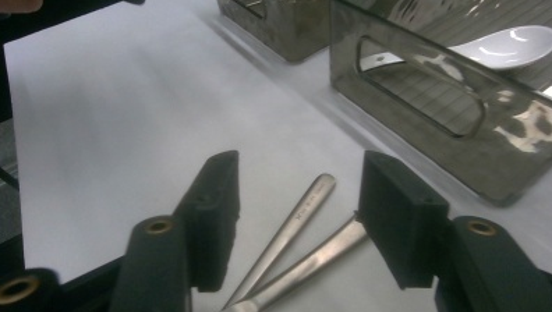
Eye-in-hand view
Which is at a greater distance from the camera, the point at (x=271, y=24) or the point at (x=496, y=156)?
Answer: The point at (x=271, y=24), it's more distant.
How much farther into the scene does the point at (x=409, y=298) lie than the point at (x=382, y=194)?
Answer: It's 6.4 cm deeper.
Can you measure the point at (x=496, y=156) to the point at (x=382, y=194)?
Answer: About 10.2 cm apart.
How far does the camera sit from the point at (x=226, y=255)?
Answer: Roughly 8.0 cm.
For the log: distance between the point at (x=526, y=29) and the point at (x=271, y=24)?
Answer: It comes to 19.3 cm.
